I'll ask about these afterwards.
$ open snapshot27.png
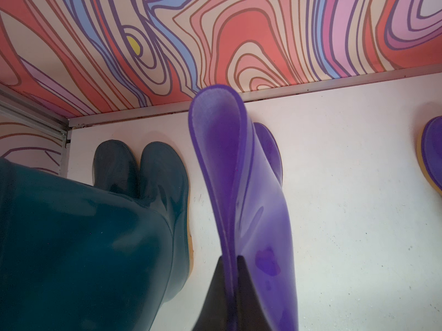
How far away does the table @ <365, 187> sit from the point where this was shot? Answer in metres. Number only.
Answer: 0.327
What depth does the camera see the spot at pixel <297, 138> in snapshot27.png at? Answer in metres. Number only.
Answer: 0.362
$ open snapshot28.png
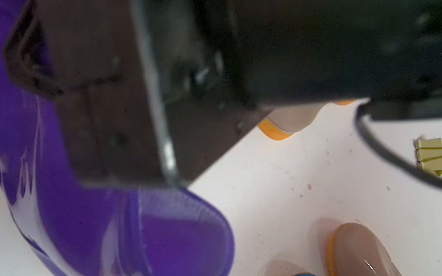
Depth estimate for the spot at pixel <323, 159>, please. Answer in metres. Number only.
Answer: 0.488
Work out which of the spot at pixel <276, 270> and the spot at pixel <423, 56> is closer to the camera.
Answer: spot at pixel <423, 56>
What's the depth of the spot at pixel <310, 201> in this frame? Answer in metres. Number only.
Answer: 0.452
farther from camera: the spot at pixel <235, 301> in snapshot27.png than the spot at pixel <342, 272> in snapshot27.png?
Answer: no
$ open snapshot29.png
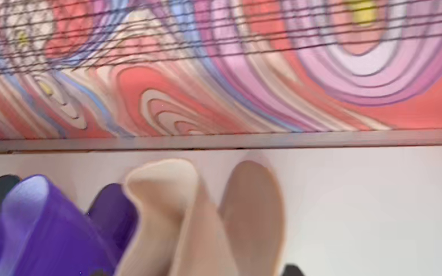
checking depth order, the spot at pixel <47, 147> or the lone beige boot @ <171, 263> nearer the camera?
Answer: lone beige boot @ <171, 263>
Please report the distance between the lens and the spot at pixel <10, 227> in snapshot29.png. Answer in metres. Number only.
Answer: 0.308
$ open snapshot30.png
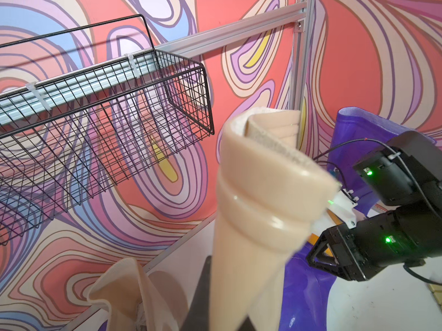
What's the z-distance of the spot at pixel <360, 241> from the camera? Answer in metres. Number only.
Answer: 0.262
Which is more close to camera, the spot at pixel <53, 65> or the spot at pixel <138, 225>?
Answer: spot at pixel <53, 65>
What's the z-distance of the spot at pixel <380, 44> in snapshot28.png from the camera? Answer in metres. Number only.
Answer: 0.065
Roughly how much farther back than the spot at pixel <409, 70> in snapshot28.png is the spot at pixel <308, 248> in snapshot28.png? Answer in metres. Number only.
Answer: 0.354
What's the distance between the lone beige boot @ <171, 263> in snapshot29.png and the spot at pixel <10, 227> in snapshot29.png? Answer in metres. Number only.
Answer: 0.138
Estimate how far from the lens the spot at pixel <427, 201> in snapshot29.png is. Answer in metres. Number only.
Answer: 0.492
